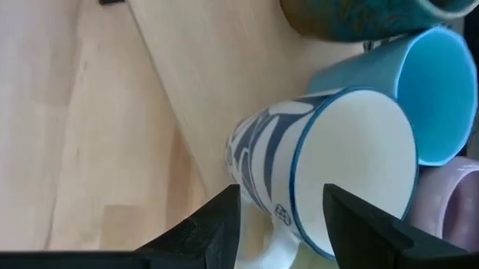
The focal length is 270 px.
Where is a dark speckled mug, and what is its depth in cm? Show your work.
Pixel: (336, 18)
Endpoints: (287, 19), (454, 19)
Apparent size = 454 − 287 = 167 px
Actual size ≈ 11.7 cm
Depth = focal length × actual size ÷ apparent size = 270 × 11.7 ÷ 167 = 18.9 cm
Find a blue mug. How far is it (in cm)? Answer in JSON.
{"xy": [419, 68], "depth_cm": 19.6}
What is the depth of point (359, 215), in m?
0.08
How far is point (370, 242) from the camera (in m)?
0.07
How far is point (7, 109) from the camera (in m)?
0.26
